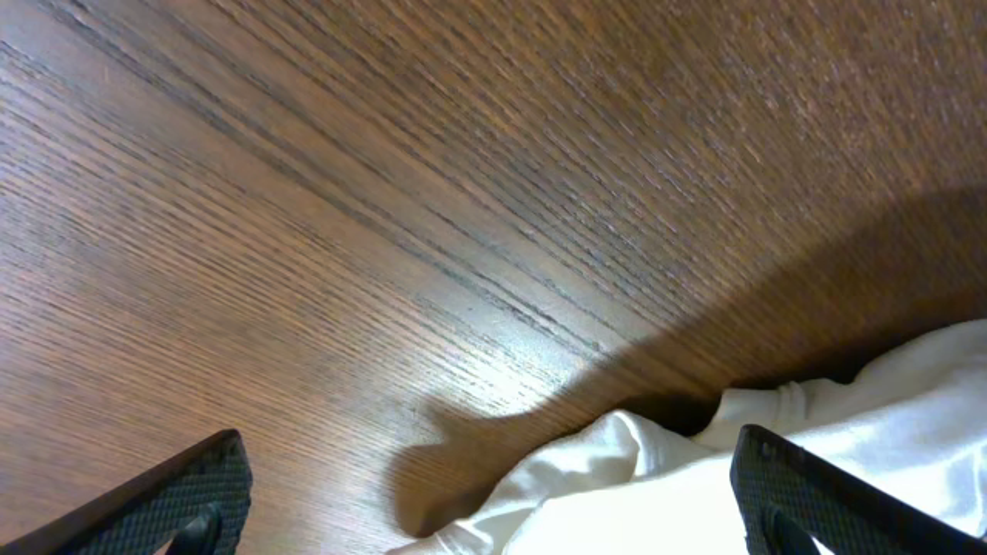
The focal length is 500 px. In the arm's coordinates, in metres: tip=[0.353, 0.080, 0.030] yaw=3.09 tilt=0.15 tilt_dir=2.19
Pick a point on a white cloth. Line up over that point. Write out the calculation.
White cloth: at (619, 491)
Going straight down, the gripper lands at: (477, 323)
Gap right in the image ≈ 0.038 m
Gap up in the image ≈ -0.046 m
Image right, in the arm's axes = (cos(yaw), sin(yaw)) = (cos(3.09), sin(3.09)) = (-0.999, 0.052)
Image up, in the arm's axes = (-sin(yaw), cos(yaw)) = (-0.052, -0.999)
Move = gap right · image right + gap up · image up = 0.038 · (-0.999, 0.052) + (-0.046) · (-0.052, -0.999) = (-0.036, 0.048) m
New position = tip + move = (0.353, 0.080) + (-0.036, 0.048) = (0.317, 0.128) m
Length of the move = √((-0.036)² + 0.048²) = 0.060 m
Already lined up (within 0.02 m)? 0.060 ≥ 0.02, so no
